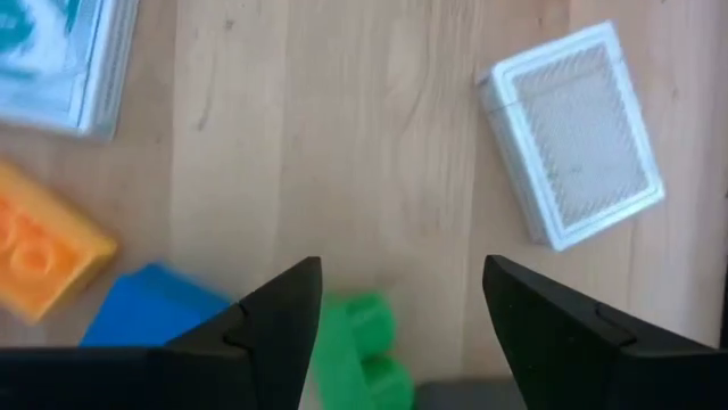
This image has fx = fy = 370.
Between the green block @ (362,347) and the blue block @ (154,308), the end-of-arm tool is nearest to the green block.
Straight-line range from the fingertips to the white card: 0.118 m.
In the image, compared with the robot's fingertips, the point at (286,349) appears lower.
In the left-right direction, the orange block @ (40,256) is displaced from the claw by 0.131 m left.
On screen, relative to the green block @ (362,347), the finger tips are higher.
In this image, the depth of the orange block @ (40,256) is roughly 0.135 m.
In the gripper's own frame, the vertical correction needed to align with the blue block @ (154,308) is 0.025 m down.
